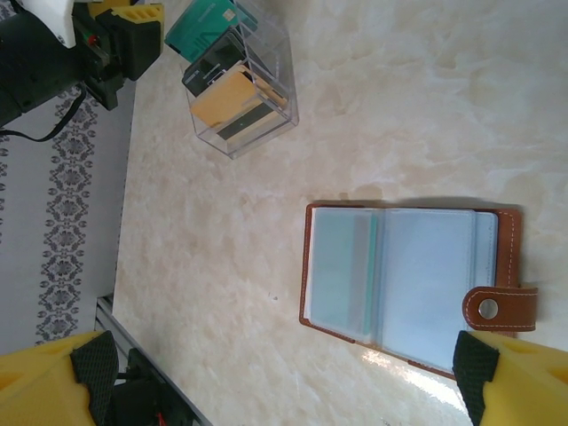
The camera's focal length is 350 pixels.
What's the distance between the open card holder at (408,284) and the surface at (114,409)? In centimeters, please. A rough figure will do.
Approx. 42 centimeters
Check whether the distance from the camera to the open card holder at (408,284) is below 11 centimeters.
No
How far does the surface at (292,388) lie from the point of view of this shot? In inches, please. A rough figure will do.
Approx. 12 inches
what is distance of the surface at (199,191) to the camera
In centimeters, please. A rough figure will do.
Approx. 44 centimeters
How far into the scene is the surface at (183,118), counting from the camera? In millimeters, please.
Approx. 486 millimeters
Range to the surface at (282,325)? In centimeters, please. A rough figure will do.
Approx. 32 centimeters
